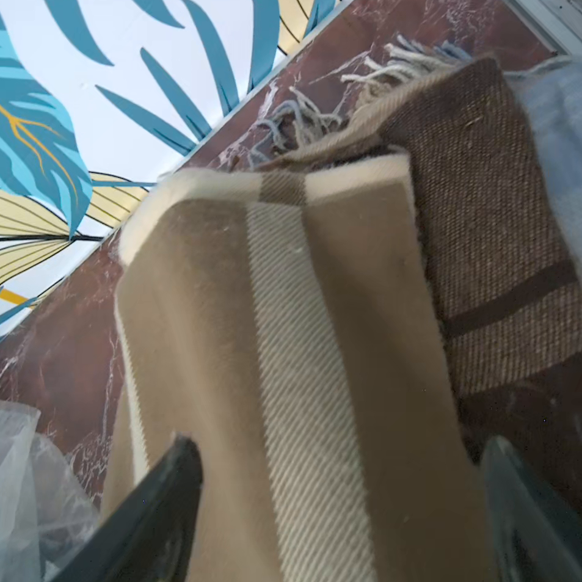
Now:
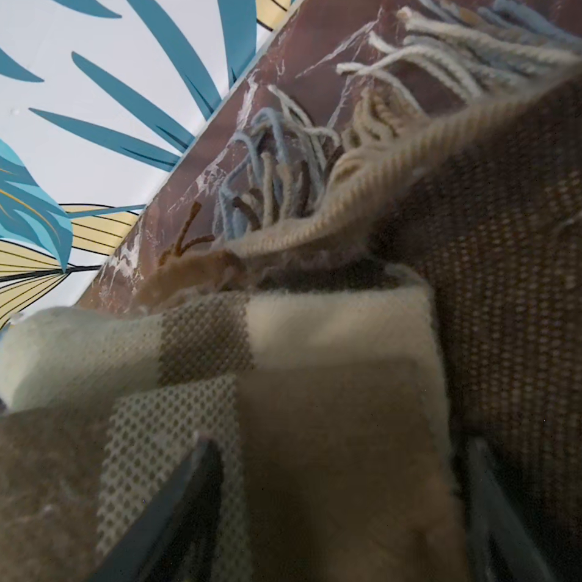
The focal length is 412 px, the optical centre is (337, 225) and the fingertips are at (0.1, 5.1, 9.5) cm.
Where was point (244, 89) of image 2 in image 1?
[266, 91]
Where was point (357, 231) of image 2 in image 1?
[373, 131]
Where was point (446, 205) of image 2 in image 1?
[418, 115]
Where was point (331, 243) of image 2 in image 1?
[355, 144]
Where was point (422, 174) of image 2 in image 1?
[408, 101]
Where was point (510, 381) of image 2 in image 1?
[443, 190]
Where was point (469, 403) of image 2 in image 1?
[425, 204]
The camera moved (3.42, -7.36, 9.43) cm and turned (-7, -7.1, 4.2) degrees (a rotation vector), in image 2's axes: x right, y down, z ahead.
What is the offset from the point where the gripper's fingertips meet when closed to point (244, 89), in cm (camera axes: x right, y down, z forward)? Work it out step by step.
Same point in image 1: (266, 91)
Lens distortion: small
With the camera's turn undone = (266, 91) rotated by (7, 7.1, -4.2) degrees = (304, 39)
Parallax in x = 304 − 244 = 60 px
Pixels from centre = 304 − 337 = -33 px
Depth = (focal length × move right − pixels from centre × move ahead) ÷ parallax = (412 × 3.42 − (-33) × 9.43) ÷ 60 = (1409.04 − (-311.19)) ÷ 60 = 1720.23 ÷ 60 = 28.7 cm
Right of the camera ≈ -6.5 cm
Down from the camera ≈ -8.8 cm
Offset = (right, down, depth) − fingertips = (-6.5, -8.8, 28.7) − (0.1, 5.1, 9.5) = (-6.6, -13.9, 19.2) cm
Between the fingers? no
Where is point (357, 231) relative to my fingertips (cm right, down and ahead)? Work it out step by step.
Same point in image 1: (373, 131)
Lens distortion: small, but non-square pixels can throw off triangulation
Depth by eye ≈ 11.0 cm
Right of the camera = (x − centre x) × depth ÷ focal length = (357 − 337) × 11.0 ÷ 412 = 0.5 cm
Down from the camera = (y − centre y) × depth ÷ focal length = (231 − 225) × 11.0 ÷ 412 = 0.2 cm
Offset = (right, down, depth) − fingertips = (0.5, 0.2, 11.0) − (0.1, 5.1, 9.5) = (0.4, -4.9, 1.5) cm
Between the fingers? no
